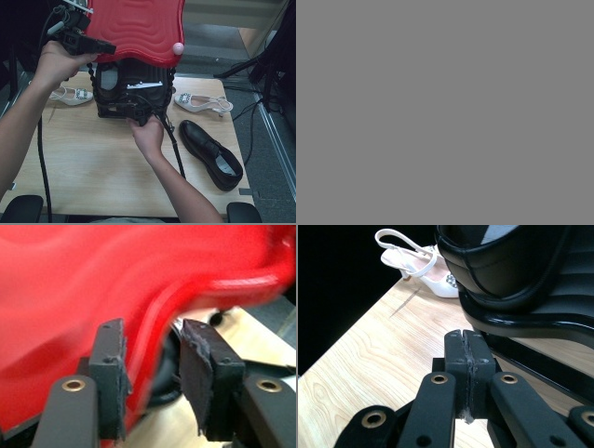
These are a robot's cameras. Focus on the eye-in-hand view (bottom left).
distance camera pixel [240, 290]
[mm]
about 174 mm
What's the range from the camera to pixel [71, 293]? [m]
about 0.149 m
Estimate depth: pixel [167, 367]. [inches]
about 14.7 in
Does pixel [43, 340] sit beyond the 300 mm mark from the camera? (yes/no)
no
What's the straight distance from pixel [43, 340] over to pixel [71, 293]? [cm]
about 3.0 cm
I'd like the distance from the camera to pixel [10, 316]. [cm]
about 13.2 cm
